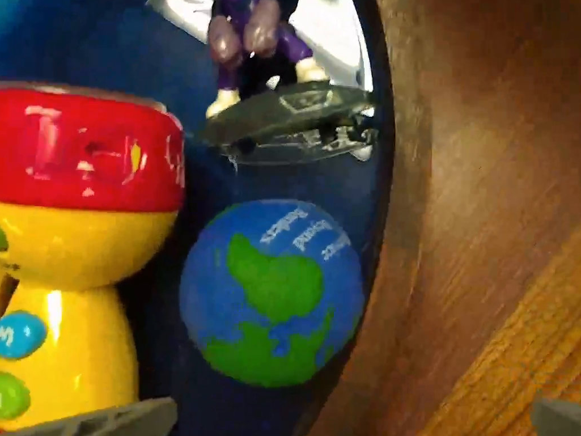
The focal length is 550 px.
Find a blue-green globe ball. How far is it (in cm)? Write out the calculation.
Pixel: (274, 298)
Edges: (259, 201), (282, 386)
Size in pixels = sqrt((282 - 259)^2 + (386 - 201)^2) = 186 px
Real size ≈ 6.1 cm
Distance = focal length * real size / size in pixels = 550 * 6.1 / 186 = 18.0 cm
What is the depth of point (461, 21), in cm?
23.7
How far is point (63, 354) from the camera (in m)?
0.180
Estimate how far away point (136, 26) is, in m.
0.232
